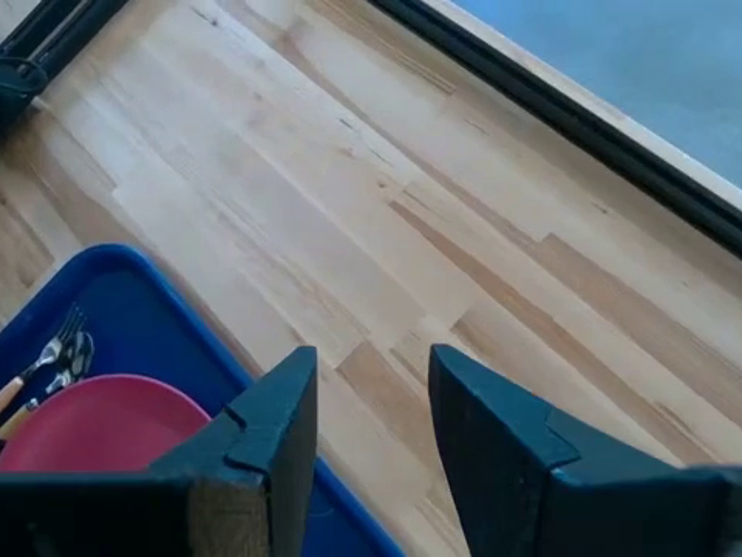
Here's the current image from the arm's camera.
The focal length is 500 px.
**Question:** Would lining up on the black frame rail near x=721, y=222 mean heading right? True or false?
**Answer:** True

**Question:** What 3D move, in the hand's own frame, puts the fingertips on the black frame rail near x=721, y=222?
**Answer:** Right: 10.9 inches; down: 1.4 inches; forward: 10.4 inches

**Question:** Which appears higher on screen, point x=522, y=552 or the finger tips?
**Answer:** The finger tips

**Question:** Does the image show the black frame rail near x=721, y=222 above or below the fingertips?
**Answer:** Above

